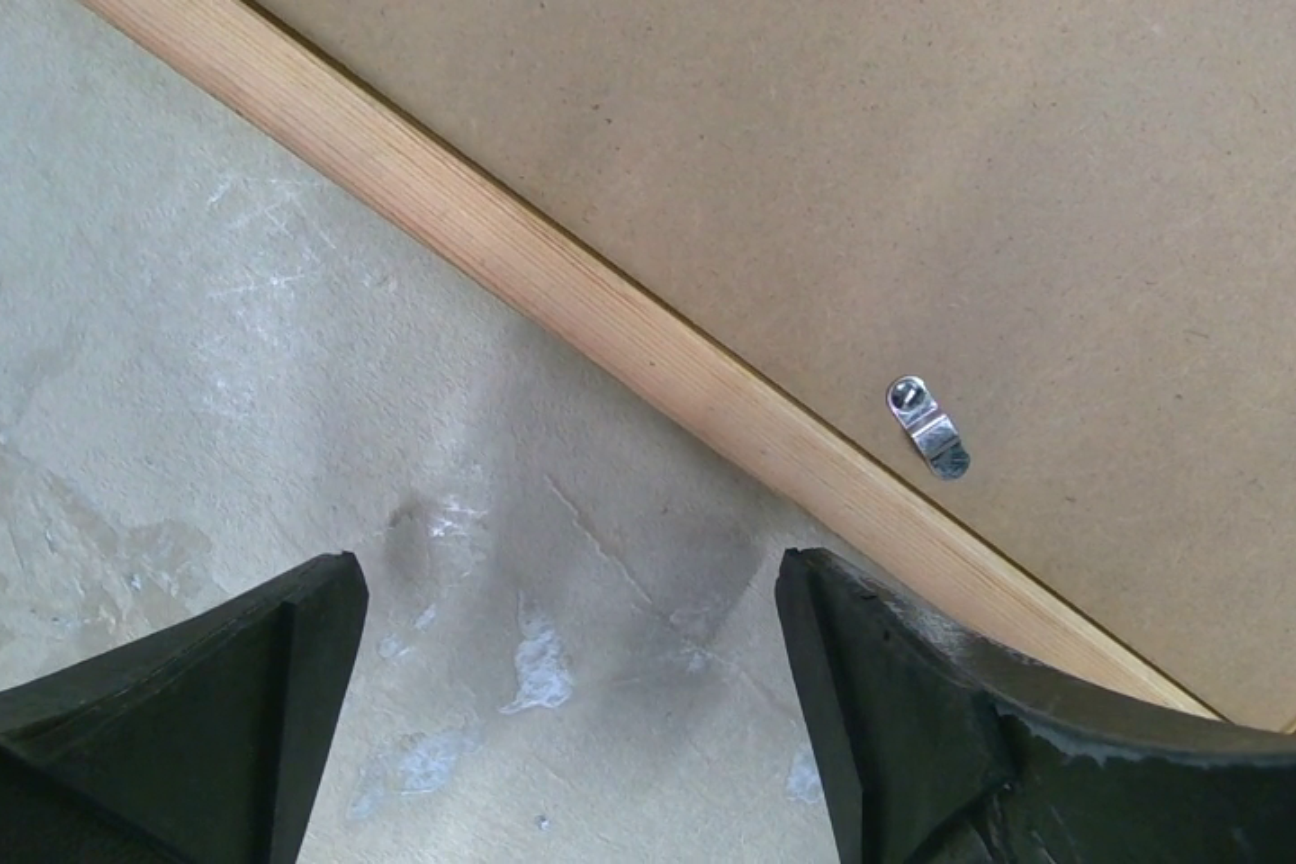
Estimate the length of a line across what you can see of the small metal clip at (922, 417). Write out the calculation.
Real span ≈ 2.3 cm
Edge pixels: (897, 380), (961, 474)
Span in the image = √((961 - 897)² + (474 - 380)²) = 114 px
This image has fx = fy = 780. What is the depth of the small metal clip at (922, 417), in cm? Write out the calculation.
Depth = focal length × real span / span in the image = 780 × 2.3 / 114 = 15.7 cm
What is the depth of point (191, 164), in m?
0.143
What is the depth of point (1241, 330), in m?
0.142
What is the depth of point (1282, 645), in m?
0.158
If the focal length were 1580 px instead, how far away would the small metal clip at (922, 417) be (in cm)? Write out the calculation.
Depth = focal length × real span / span in the image = 1580 × 2.3 / 114 = 31.9 cm
